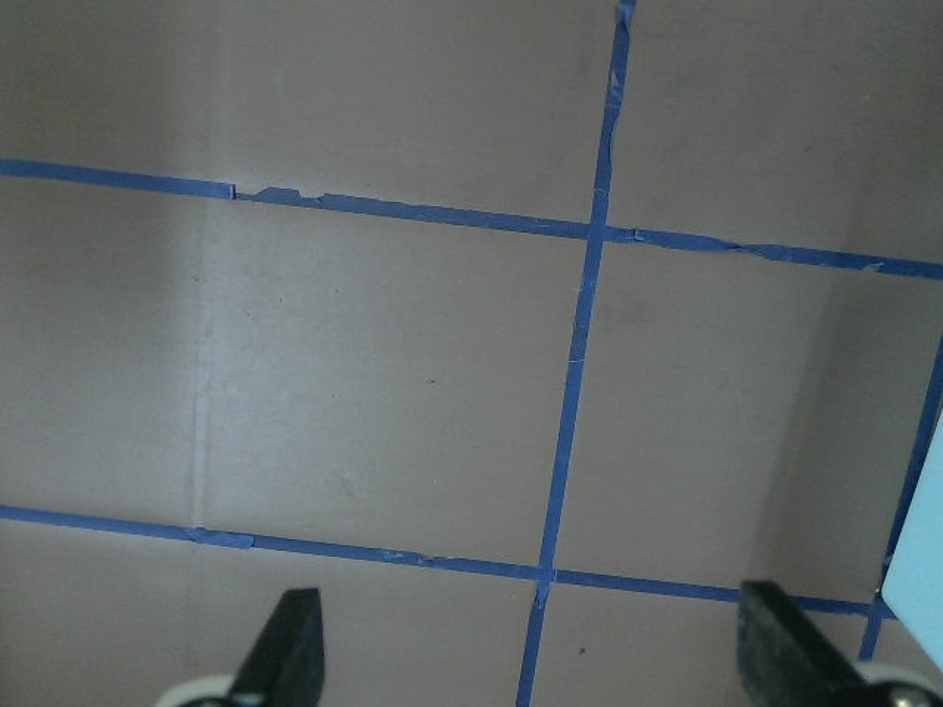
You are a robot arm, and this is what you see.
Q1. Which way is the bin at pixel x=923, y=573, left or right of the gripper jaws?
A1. Right.

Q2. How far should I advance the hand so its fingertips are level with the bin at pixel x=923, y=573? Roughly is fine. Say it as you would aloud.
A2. Twenty-six centimetres.

